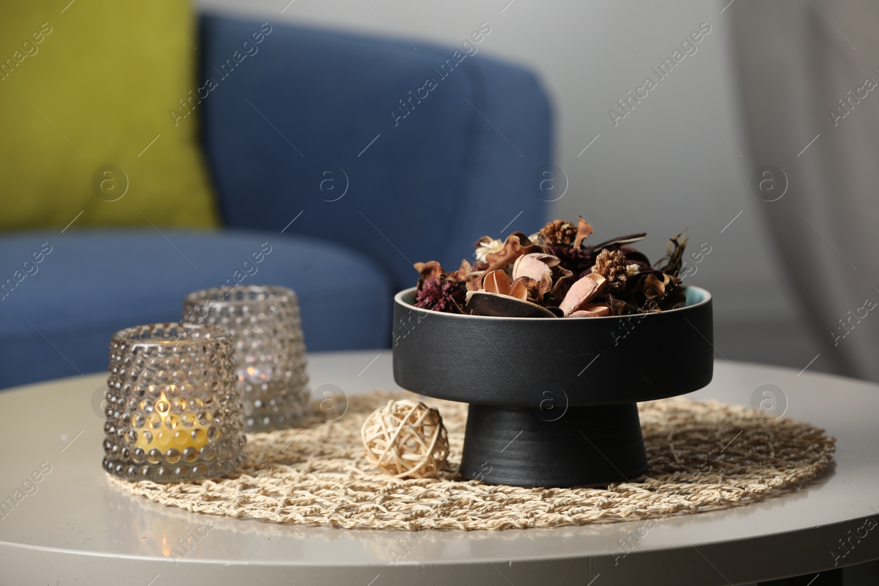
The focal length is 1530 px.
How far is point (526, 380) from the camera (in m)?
0.764
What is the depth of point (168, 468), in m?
0.816
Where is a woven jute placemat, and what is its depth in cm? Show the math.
Location: (456, 502)
Endpoints: (113, 480), (825, 459)
Apparent size = √((825 - 113)² + (480 - 459)²) = 712 px
Physical size ≈ 37.3 cm
Distance = focal length · physical size / apparent size = 1530 · 37.3 / 712 = 80.2 cm
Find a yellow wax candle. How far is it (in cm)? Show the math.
Location: (173, 430)
Endpoints: (145, 425), (207, 437)
Apparent size = √((207 - 145)² + (437 - 425)²) = 63 px
Physical size ≈ 3.4 cm
Distance = focal length · physical size / apparent size = 1530 · 3.4 / 63 = 82.6 cm
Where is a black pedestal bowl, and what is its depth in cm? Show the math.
Location: (554, 384)
Endpoints: (398, 384), (710, 381)
Apparent size = √((710 - 398)² + (384 - 381)²) = 312 px
Physical size ≈ 15.9 cm
Distance = focal length · physical size / apparent size = 1530 · 15.9 / 312 = 78.0 cm
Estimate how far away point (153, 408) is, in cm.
82.0
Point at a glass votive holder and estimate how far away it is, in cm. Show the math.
Location: (172, 404)
Endpoints: (171, 323), (176, 481)
Apparent size = √((176 - 171)² + (481 - 323)²) = 158 px
Physical size ≈ 8.5 cm
Distance = focal length · physical size / apparent size = 1530 · 8.5 / 158 = 82.3 cm
